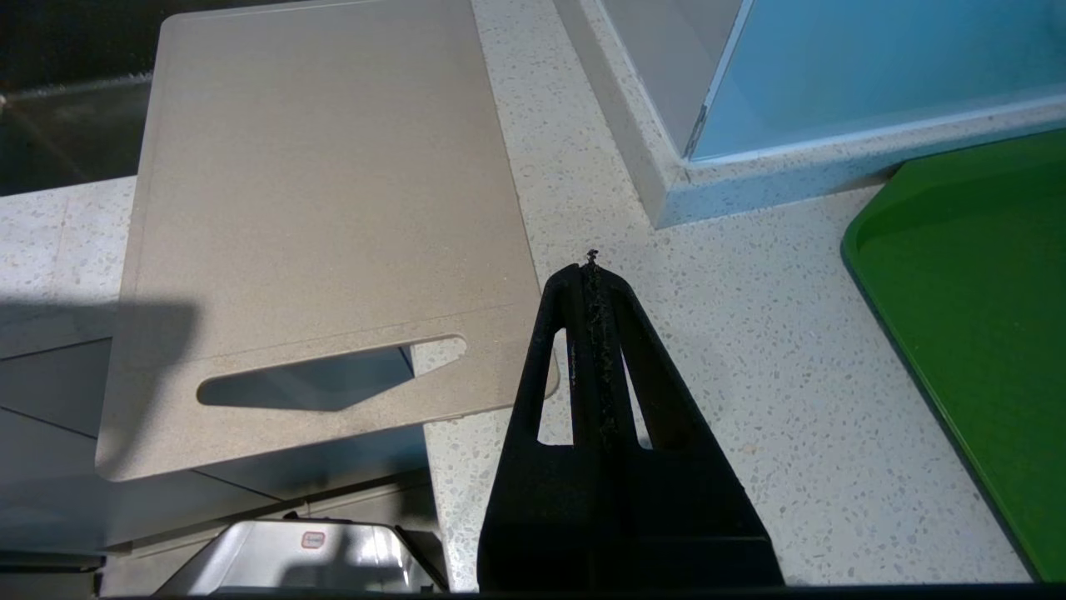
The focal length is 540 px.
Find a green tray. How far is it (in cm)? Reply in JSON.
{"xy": [983, 317], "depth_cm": 33.7}
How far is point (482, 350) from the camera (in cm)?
29.8
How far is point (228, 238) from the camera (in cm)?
32.9
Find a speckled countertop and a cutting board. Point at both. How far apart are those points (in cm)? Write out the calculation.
Speckled countertop: pixel (749, 351), depth ≈ 31.9 cm
Cutting board: pixel (326, 207), depth ≈ 33.9 cm
Offset across the image ≈ 27.4 cm
Depth offset = 33.9 − 31.9 = 2.0 cm
Distance = √(offset across the image² + depth offset²) = √(27.4² + 2.0²) = 27.5 cm
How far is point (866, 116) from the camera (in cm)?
33.5
